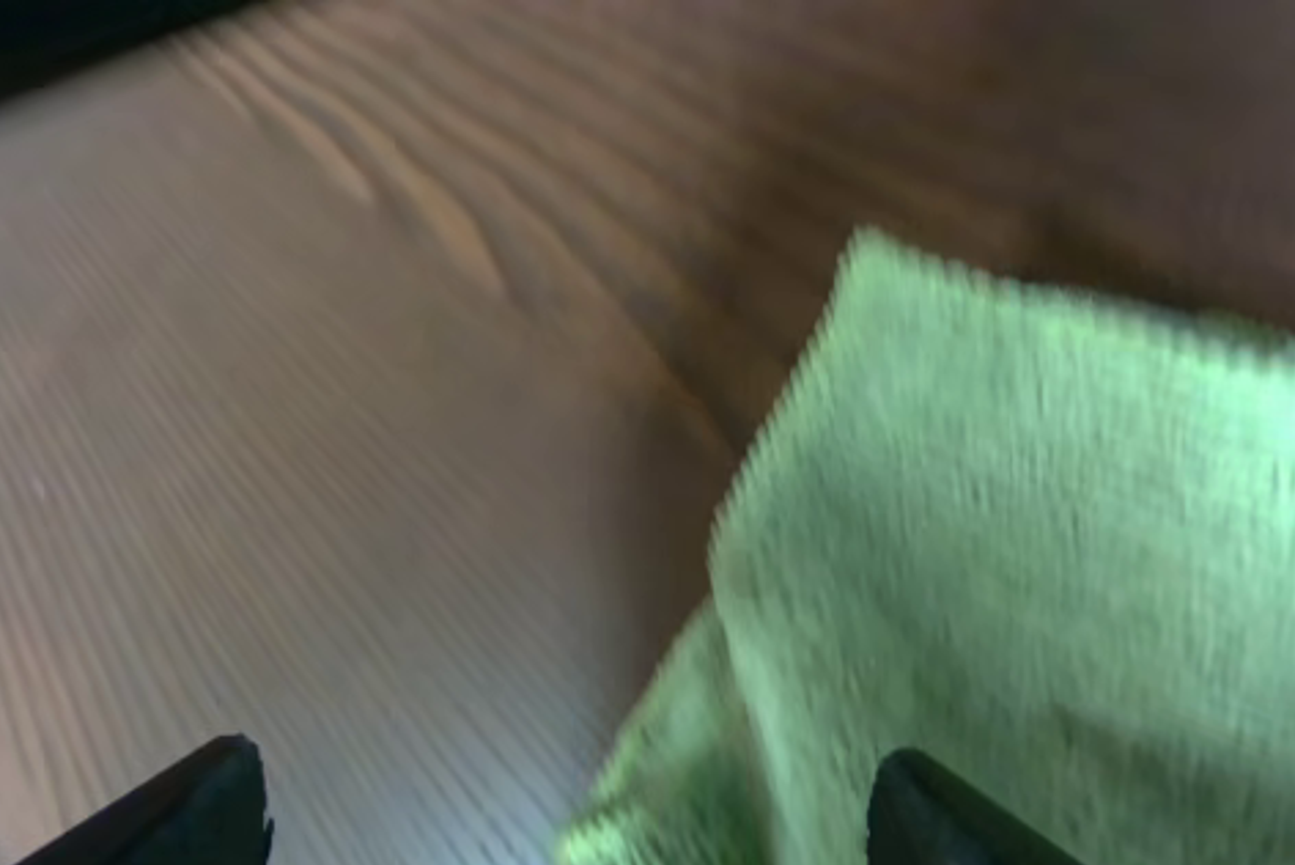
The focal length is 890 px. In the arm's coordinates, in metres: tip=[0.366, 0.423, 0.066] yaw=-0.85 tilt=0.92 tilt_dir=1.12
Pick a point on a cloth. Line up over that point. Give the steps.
Cloth: at (1170, 701)
Going straight down, the gripper lands at: (745, 833)
Offset right in the picture ≈ 0.062 m
Offset up in the picture ≈ 0.013 m
Picture right, in the arm's axes = (cos(yaw), sin(yaw)) = (cos(-0.85), sin(-0.85)) = (0.660, -0.751)
Picture up, in the arm's axes = (-sin(yaw), cos(yaw)) = (0.751, 0.660)
Move = offset right × picture right + offset up × picture up = 0.062 × (0.660, -0.751) + 0.013 × (0.751, 0.660) = (0.051, -0.038) m
New position = tip + move = (0.366, 0.423) + (0.051, -0.038) = (0.417, 0.385) m
Distance to move = √(0.051² + (-0.038)²) = 0.064 m
Lined up to begin with (within 0.02 m)? 0.064 ≥ 0.02, so no
